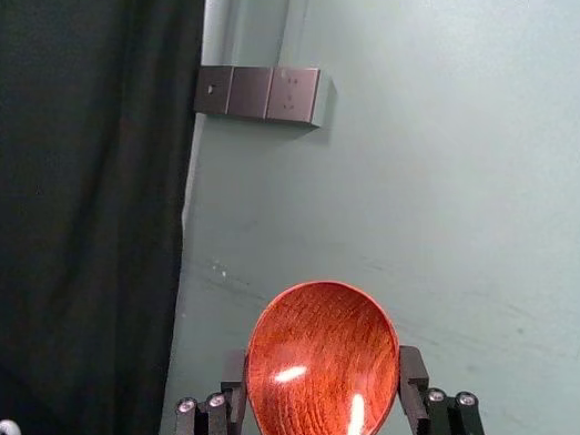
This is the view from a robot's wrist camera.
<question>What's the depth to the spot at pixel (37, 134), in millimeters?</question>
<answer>~700 millimeters</answer>
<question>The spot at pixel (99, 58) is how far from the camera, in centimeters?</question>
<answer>~72.5 centimeters</answer>
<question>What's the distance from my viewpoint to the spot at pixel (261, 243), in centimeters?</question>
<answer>~78.1 centimeters</answer>
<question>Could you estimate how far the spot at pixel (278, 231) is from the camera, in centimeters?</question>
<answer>~76.0 centimeters</answer>
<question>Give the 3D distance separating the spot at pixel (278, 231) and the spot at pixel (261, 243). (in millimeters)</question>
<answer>~44 millimeters</answer>
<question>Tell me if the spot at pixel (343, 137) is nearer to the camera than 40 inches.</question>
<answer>Yes</answer>
